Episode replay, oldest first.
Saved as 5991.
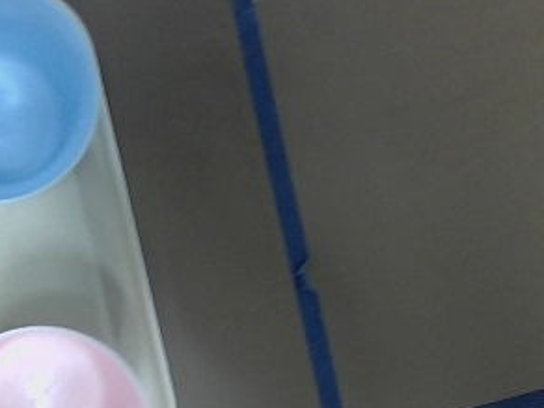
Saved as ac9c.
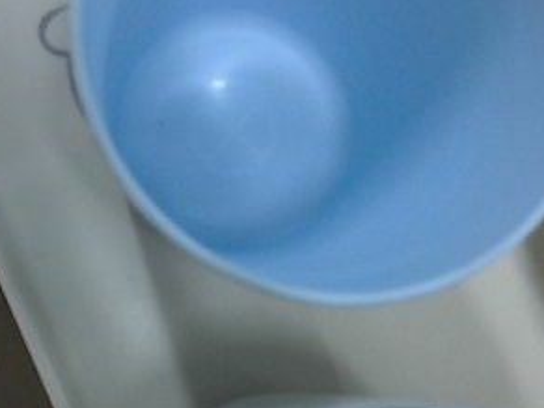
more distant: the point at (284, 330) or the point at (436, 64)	The point at (284, 330).
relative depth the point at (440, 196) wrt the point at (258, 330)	-52 millimeters.
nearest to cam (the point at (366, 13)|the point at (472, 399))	The point at (366, 13).
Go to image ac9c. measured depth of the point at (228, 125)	196 millimeters.
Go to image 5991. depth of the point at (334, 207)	407 millimeters.
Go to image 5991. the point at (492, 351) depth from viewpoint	424 millimeters.
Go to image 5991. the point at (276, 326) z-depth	398 millimeters.
